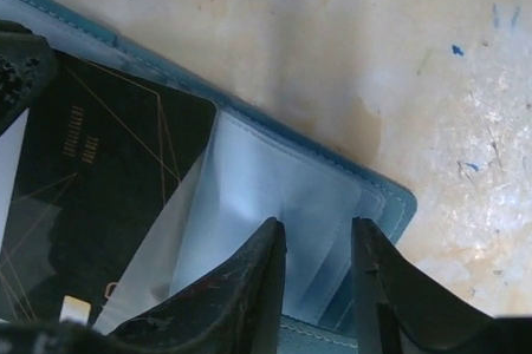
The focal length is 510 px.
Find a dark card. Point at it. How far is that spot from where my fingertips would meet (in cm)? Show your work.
Where the fingertips would meet: pixel (320, 227), depth ≈ 14.9 cm
Dark card: pixel (118, 130), depth ≈ 14.8 cm
Ahead = object depth - fingertip depth = 14.8 - 14.9 = -0.1 cm
Right of the fingertips ≈ -5.9 cm
Down from the fingertips ≈ -2.8 cm
Distance = √(ahead² + right² + down²) = √((-0.1)² + (-5.9)² + (-2.8)²) = 6.5 cm
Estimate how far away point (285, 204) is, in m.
0.154
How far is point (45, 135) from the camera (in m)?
0.150
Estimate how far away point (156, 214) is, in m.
0.154
